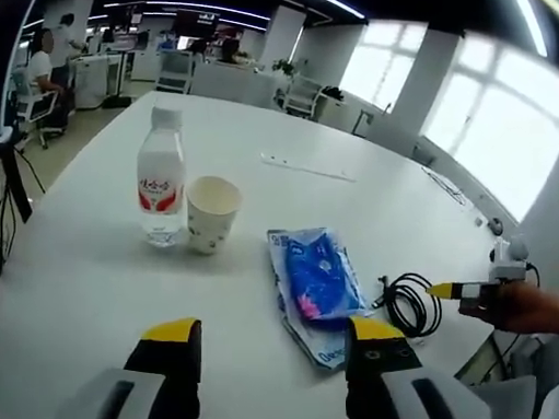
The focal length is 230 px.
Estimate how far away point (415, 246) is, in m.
0.487
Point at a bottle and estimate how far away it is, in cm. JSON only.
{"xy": [161, 156], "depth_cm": 20.0}
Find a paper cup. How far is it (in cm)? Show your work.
Location: (214, 199)
Edges: (214, 176), (214, 252)
Span in the image = 252 − 176 = 76 px
Actual span ≈ 9.7 cm
Distance = focal length × actual span / span in the image = 230 × 9.7 / 76 = 29.4 cm
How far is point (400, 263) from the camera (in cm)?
41.7
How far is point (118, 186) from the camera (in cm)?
32.8
